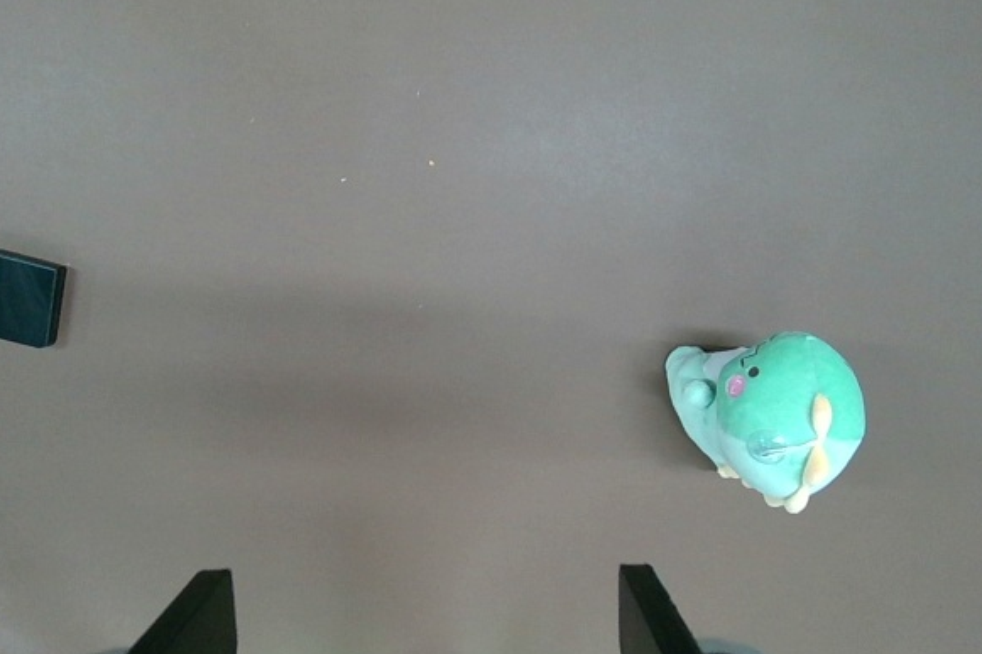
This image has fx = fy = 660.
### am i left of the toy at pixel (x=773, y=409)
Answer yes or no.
yes

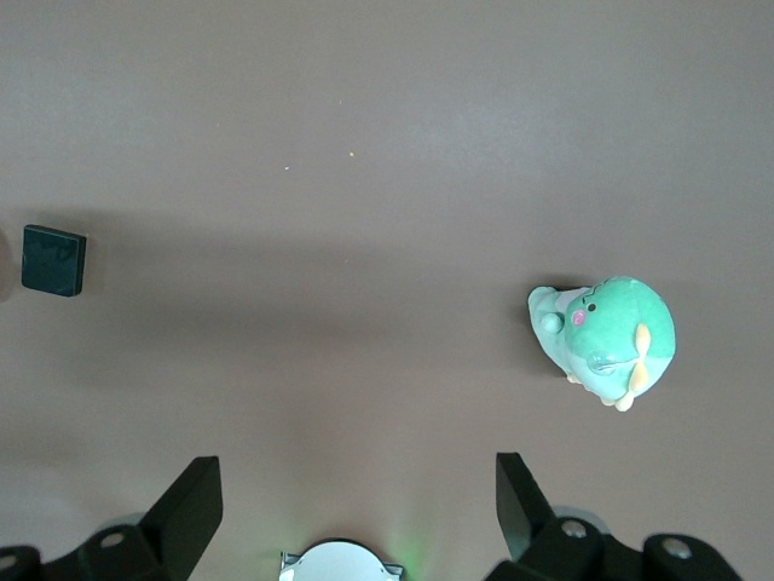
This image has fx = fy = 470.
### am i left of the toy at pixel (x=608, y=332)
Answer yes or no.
yes

